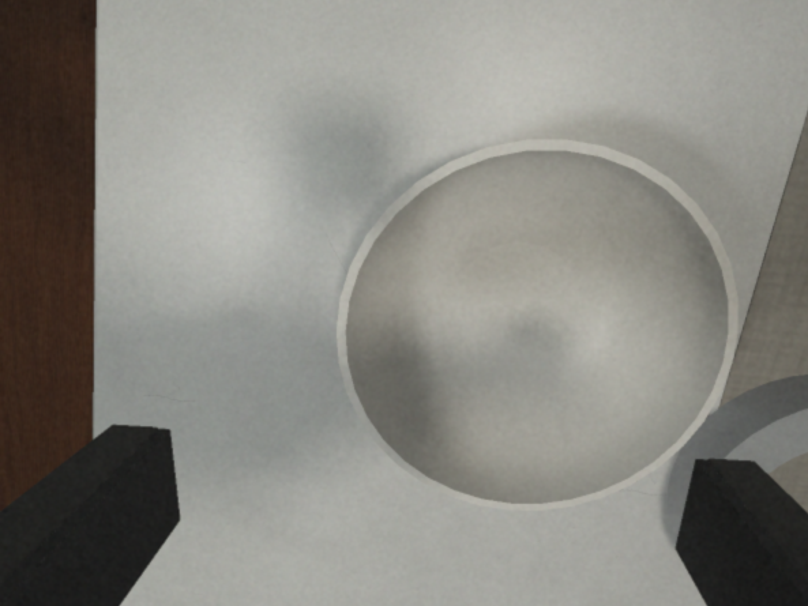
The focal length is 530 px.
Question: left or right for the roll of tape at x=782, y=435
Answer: Right

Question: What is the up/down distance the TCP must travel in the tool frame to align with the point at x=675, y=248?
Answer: Up 0.029 m

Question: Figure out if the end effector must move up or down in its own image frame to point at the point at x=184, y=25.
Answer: Up

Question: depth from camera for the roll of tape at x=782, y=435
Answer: 0.212 m

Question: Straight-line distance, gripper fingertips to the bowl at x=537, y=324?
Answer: 0.130 m

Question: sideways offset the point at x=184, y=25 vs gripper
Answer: Left 0.093 m

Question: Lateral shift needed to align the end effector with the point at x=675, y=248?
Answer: Right 0.082 m

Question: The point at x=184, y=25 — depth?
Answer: 0.192 m

